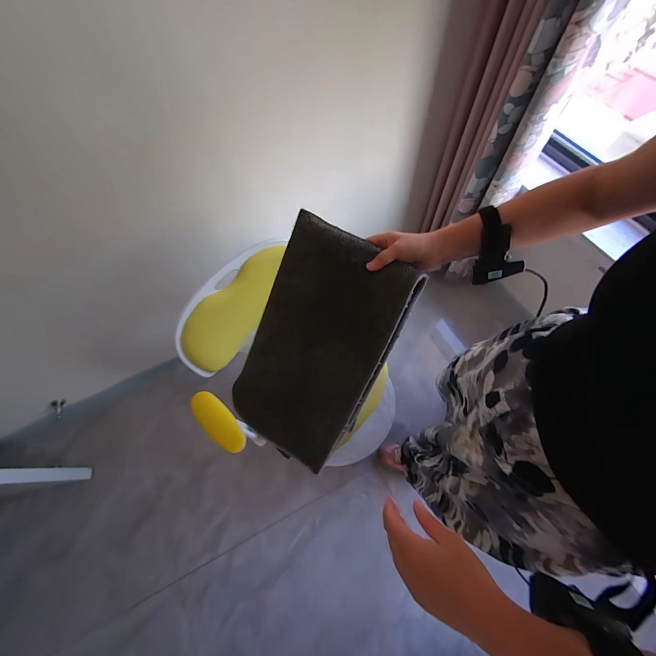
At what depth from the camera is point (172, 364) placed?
1224 mm

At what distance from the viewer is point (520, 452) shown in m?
0.323

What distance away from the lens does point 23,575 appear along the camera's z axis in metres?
0.849

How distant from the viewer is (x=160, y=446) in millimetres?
1135

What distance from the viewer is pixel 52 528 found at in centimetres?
92.1

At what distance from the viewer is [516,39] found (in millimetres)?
674

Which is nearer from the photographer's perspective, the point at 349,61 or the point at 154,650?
the point at 349,61

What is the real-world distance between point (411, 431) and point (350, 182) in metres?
0.948

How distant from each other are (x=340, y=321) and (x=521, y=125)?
2.245 feet

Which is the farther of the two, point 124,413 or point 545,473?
point 124,413

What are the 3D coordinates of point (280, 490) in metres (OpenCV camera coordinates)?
(-0.167, 0.572, 1.036)

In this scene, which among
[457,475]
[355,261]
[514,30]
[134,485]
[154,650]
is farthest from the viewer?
[134,485]

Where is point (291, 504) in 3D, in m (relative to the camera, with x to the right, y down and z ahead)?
(-0.125, 0.612, 1.019)

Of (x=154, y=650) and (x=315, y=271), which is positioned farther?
(x=154, y=650)

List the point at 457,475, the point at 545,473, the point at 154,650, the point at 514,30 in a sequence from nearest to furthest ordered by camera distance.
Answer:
the point at 545,473 < the point at 457,475 < the point at 514,30 < the point at 154,650

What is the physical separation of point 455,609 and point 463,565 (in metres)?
0.035

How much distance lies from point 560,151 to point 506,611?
1.088 meters

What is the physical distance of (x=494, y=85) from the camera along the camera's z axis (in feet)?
2.516

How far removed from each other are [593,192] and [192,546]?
1308mm

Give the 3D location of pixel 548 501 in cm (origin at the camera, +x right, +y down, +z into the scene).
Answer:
(23.0, 18.1, 30.6)

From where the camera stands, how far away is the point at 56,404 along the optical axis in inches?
40.68

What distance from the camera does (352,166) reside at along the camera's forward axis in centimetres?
101.0

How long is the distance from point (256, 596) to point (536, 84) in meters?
1.564
